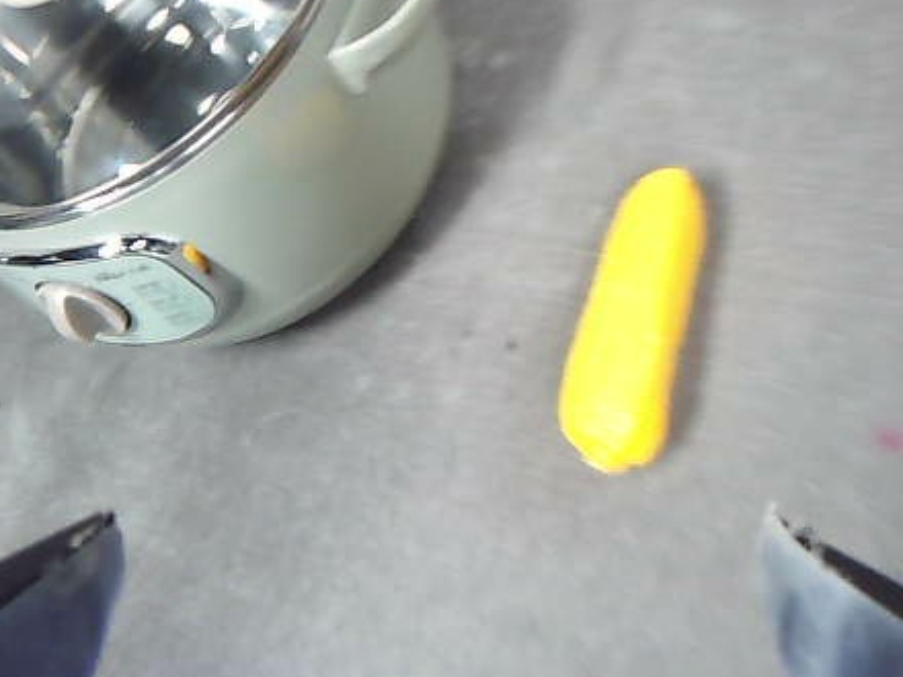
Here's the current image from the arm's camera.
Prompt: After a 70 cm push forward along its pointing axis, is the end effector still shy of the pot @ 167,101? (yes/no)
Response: No.

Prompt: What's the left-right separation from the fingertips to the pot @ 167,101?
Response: Left 6.2 in.

